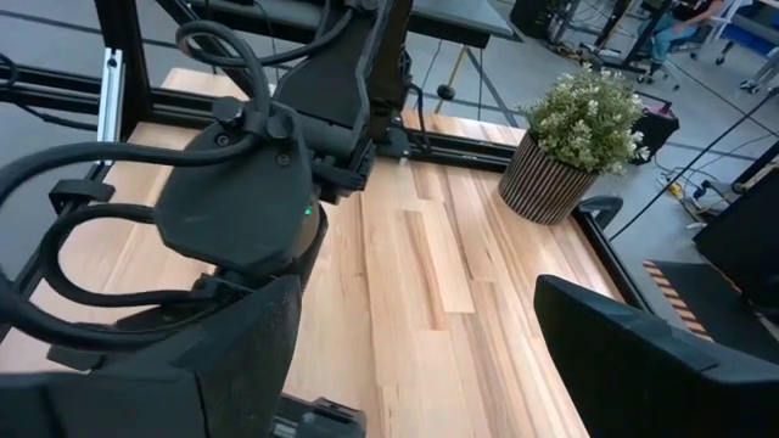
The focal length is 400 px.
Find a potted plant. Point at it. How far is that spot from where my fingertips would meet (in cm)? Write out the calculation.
Where the fingertips would meet: pixel (424, 289), depth ~ 10.9 cm
Potted plant: pixel (579, 141), depth ~ 54.0 cm
Ahead = object depth - fingertip depth = 54.0 - 10.9 = 43.1 cm
Right of the fingertips ~ 25.6 cm
Down from the fingertips ~ -12.9 cm
Total distance = sqrt(ahead**2 + right**2 + down**2) = sqrt(43.1**2 + 25.6**2 + (-12.9)**2) = 51.8 cm
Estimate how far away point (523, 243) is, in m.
0.618
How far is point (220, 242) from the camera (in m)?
0.166
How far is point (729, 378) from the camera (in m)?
0.056
